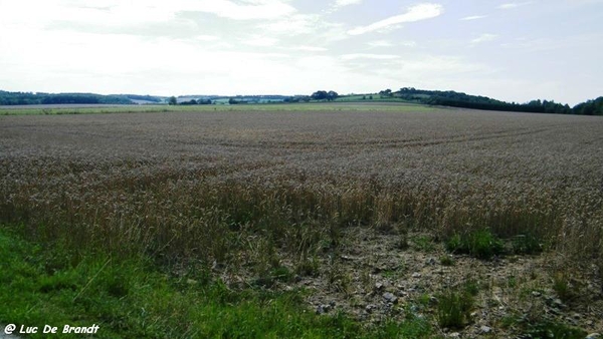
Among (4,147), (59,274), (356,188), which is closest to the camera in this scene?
(59,274)

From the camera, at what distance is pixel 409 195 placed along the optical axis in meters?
13.1

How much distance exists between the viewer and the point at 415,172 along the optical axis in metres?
17.8

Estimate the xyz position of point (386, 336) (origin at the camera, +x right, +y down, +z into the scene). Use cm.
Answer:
(118, 233, 632)

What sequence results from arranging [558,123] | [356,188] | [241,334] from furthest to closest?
1. [558,123]
2. [356,188]
3. [241,334]

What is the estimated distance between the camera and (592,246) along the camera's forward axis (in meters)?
9.34

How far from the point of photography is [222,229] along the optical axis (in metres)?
10.3

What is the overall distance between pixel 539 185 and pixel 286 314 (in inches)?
483

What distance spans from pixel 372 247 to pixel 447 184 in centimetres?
528

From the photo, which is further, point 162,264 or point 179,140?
point 179,140

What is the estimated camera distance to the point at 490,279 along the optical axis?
8.40m

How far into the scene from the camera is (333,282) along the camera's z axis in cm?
827

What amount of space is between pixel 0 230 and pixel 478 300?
9.70 m

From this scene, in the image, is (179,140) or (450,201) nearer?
(450,201)

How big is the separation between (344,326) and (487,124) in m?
61.5

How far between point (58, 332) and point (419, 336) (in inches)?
181

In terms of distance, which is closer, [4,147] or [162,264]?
[162,264]

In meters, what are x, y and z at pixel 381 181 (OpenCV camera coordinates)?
(2.74, 0.40, 15.56)

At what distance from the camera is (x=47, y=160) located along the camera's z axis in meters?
20.6

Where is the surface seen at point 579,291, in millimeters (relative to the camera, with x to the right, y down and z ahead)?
(4721, 2074, 7719)

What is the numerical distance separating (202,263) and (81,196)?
217 inches

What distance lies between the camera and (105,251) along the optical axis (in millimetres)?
8227

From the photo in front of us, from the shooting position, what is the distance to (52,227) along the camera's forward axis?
372 inches
